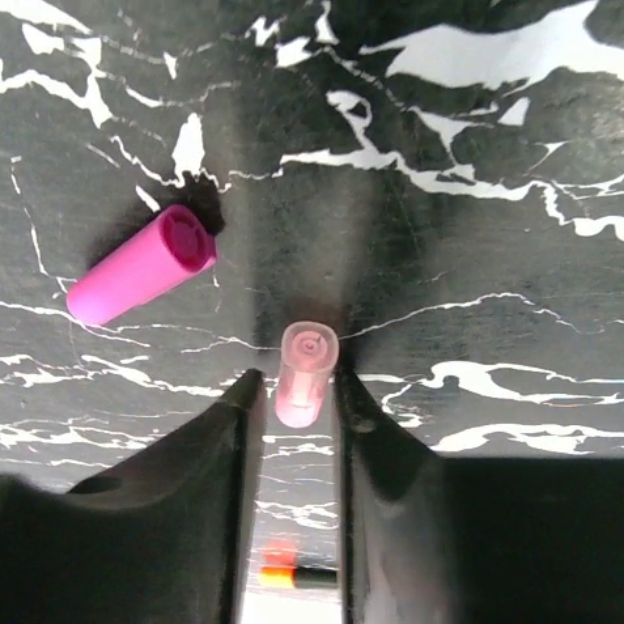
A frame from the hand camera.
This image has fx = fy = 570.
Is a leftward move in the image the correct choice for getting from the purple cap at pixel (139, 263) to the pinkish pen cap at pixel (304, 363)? no
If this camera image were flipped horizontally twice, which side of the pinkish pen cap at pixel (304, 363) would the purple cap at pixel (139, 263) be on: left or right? left
